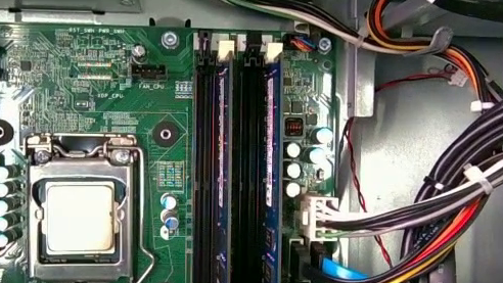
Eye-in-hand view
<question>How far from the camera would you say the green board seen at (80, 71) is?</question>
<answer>~18.5 centimetres</answer>
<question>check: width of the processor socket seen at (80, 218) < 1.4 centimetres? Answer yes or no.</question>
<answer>no</answer>
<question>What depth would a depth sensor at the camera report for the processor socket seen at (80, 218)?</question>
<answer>~18.1 centimetres</answer>
